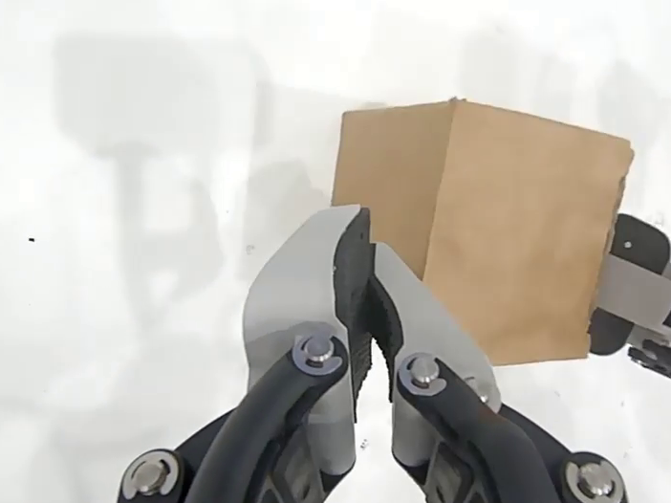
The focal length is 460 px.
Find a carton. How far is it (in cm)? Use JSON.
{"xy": [510, 230], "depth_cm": 14.6}
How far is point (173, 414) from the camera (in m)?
0.188
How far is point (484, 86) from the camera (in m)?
0.221
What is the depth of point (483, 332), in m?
0.153
